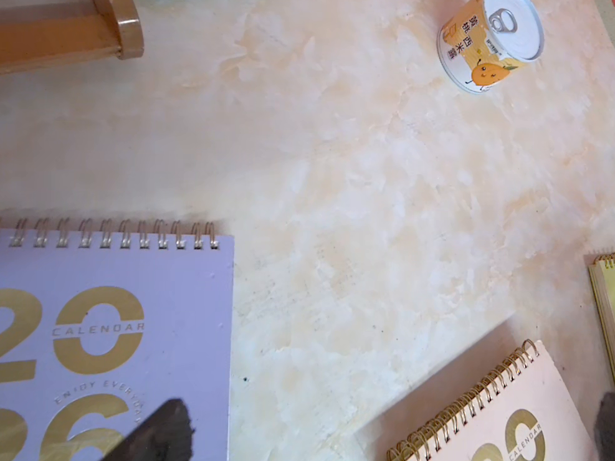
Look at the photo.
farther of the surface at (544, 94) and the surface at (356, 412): the surface at (544, 94)
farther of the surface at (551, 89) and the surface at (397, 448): the surface at (551, 89)
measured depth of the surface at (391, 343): 28.9 centimetres
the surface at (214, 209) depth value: 26.4 centimetres
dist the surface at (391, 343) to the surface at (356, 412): 4.5 centimetres
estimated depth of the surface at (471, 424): 26.2 centimetres
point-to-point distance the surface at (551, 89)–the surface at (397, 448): 37.7 centimetres
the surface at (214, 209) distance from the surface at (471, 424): 20.2 centimetres
